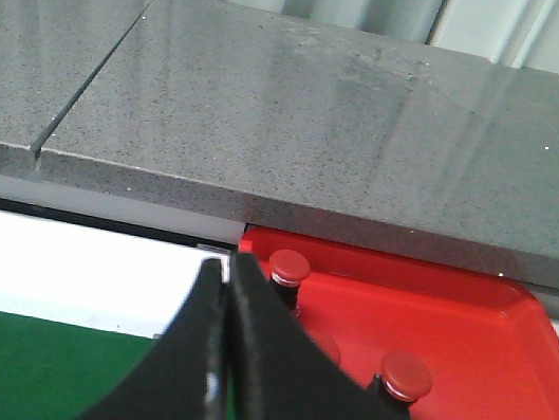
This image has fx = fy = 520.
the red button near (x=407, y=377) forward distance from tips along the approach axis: 0.212 m.
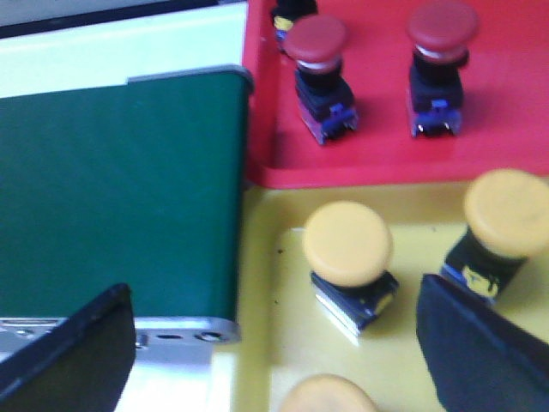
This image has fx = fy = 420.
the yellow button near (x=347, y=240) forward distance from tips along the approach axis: 0.063 m.
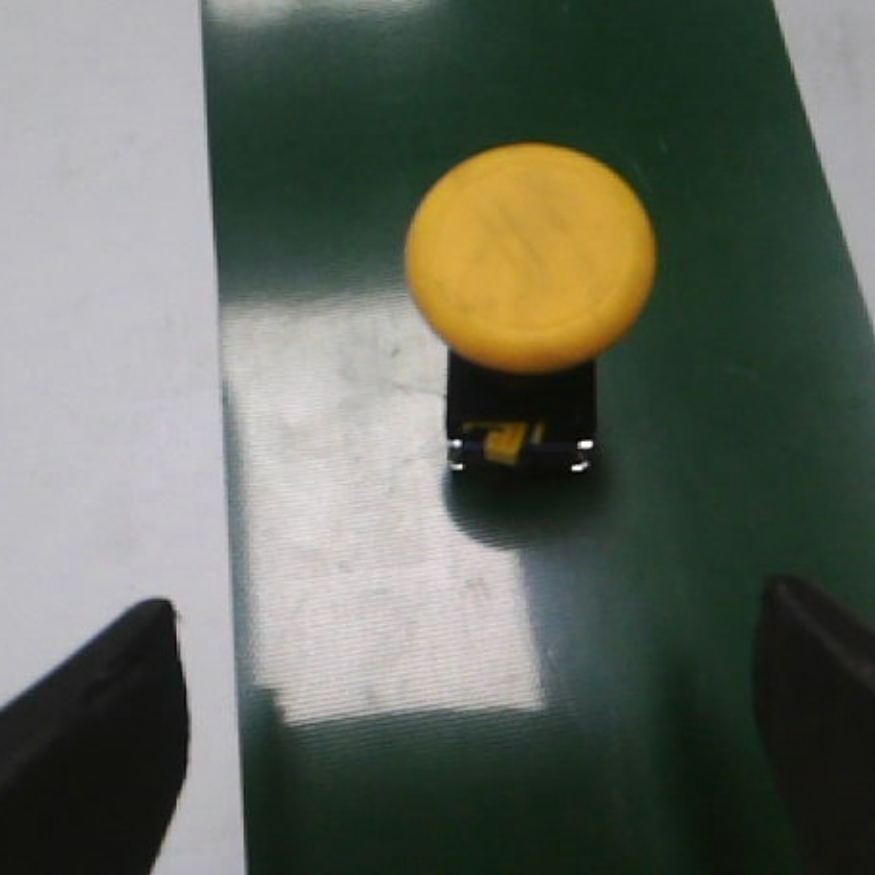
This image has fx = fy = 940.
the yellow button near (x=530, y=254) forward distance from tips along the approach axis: 0.034 m.
